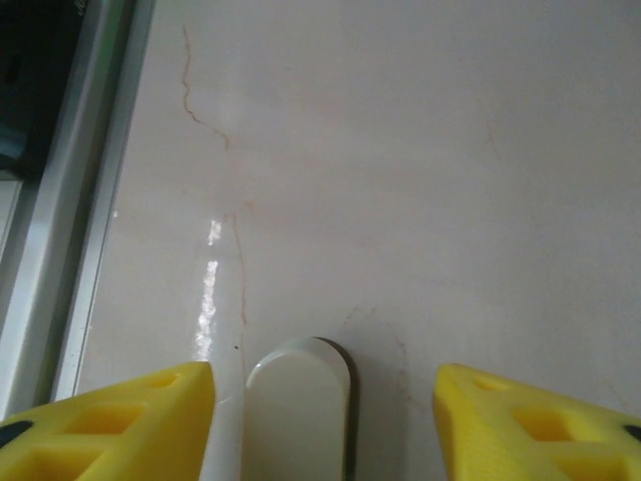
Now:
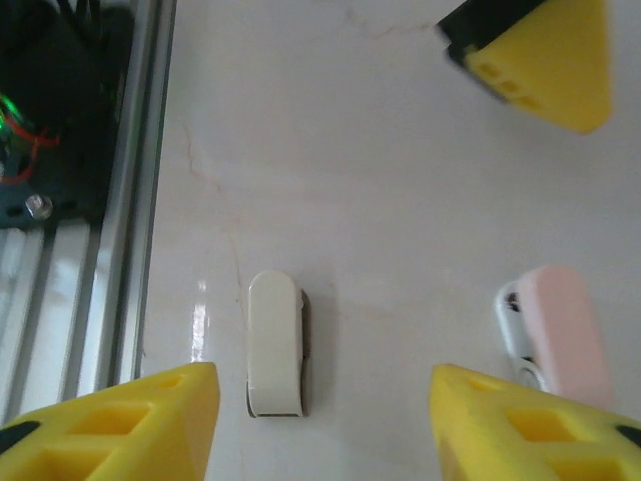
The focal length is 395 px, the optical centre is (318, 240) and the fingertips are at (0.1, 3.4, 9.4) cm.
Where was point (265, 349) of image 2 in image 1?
out of view
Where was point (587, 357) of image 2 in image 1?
out of view
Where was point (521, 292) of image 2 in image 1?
out of view
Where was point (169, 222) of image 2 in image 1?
[142, 191]
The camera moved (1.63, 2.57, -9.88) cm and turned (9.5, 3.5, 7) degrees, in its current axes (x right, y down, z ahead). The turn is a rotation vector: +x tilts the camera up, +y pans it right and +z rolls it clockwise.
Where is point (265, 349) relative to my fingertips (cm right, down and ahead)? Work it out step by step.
In image 1: out of view, so can't triangulate
Estimated depth ~ 17.7 cm
Right of the camera = (x - centre x) * depth / focal length = (265 - 318) * 17.7 / 395 = -2.4 cm
Down from the camera = (y - centre y) * depth / focal length = (349 - 240) * 17.7 / 395 = 4.9 cm
From the fingertips = (right, down, depth) - fingertips = (-2.4, 4.9, 17.7) - (0.1, 3.4, 9.4) = (-2.5, 1.5, 8.3) cm
Between the fingers? no
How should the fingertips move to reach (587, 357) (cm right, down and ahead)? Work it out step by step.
In image 1: out of view, so can't triangulate
Estimated depth ~ 15.9 cm
Right of the camera ~ 11.0 cm
Down from the camera ~ 4.8 cm
From the fingertips = (right, down, depth) - fingertips = (11.0, 4.8, 15.9) - (0.1, 3.4, 9.4) = (10.9, 1.4, 6.5) cm
Between the fingers? no
